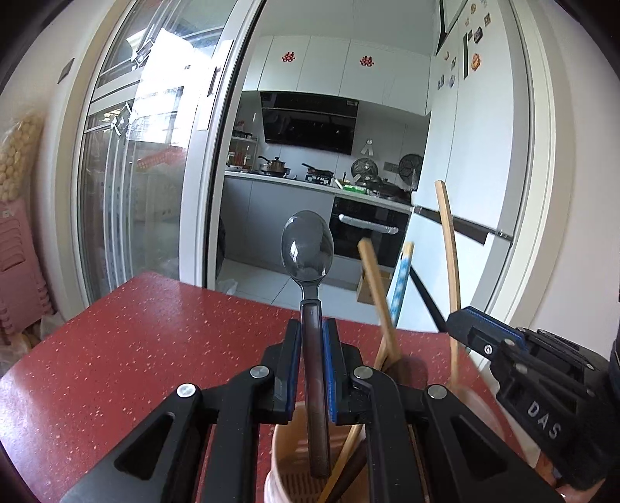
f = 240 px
Distance of the spot at (196, 195) from the lens (centimetres)? Number only. Answer: 42.3
Distance of the spot at (390, 185) from the lens (centimetres)? Number only. Answer: 169.7
Distance of the spot at (309, 71) from the lens (centimetres)? Number only. Answer: 153.7
Distance of the spot at (392, 120) from the lens (centimetres)? Number only. Answer: 183.9
Distance of the spot at (508, 238) from the lens (centimetres)? Number only. Answer: 40.6
